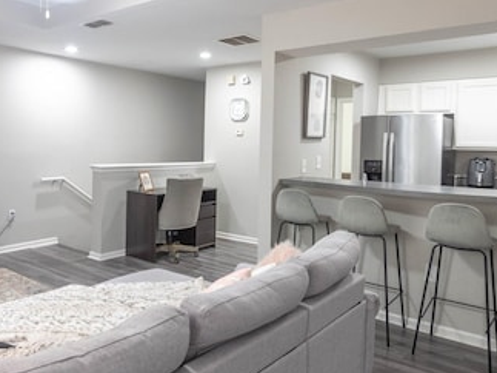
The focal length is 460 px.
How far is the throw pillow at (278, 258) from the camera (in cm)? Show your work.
Opposite edges: (250, 273), (300, 249)
Real size ≈ 25.6 cm
Size in pixels = √((300 − 250)² + (273 − 249)²) = 55 px
Depth = focal length × real size ÷ size in pixels = 460 × 25.6 ÷ 55 = 214.1 cm
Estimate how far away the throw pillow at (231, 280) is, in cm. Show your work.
Opposite edges: (204, 290), (252, 270)
Real size ≈ 22.3 cm
Size in pixels = √((252 − 204)² + (290 − 270)²) = 52 px
Depth = focal length × real size ÷ size in pixels = 460 × 22.3 ÷ 52 = 197.3 cm
